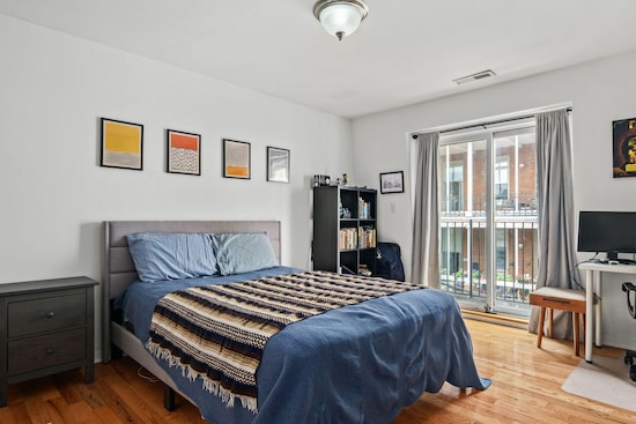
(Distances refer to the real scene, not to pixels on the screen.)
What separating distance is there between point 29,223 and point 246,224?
5.84 feet

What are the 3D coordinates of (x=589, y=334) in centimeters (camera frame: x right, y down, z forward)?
(215, 97, 282)

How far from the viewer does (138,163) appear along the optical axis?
3260 mm

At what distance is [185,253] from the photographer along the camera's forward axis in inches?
125

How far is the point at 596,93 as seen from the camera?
3272 mm

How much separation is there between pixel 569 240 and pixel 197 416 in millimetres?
3462

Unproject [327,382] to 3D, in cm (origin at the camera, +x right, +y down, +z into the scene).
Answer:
(4, 72, 154)

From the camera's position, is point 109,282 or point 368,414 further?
point 109,282

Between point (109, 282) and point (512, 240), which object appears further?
point (512, 240)

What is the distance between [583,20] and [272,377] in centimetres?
313

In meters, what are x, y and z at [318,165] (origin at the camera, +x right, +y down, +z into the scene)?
(0.01, -0.60, 4.83)

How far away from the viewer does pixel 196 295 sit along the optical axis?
7.77ft

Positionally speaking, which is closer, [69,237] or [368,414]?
[368,414]

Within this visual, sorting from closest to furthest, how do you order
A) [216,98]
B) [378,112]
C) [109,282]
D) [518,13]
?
[518,13] → [109,282] → [216,98] → [378,112]

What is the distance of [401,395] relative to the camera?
75.3 inches

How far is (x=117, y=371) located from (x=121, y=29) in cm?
257

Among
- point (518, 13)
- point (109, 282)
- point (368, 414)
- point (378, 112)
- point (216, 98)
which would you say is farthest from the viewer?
point (378, 112)

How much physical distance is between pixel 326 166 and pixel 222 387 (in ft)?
11.7

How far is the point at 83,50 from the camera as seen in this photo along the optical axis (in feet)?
9.85

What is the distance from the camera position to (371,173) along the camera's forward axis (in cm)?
513

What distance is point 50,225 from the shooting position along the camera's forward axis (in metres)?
2.81

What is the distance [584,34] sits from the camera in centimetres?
280

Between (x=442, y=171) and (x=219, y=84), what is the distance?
2828mm
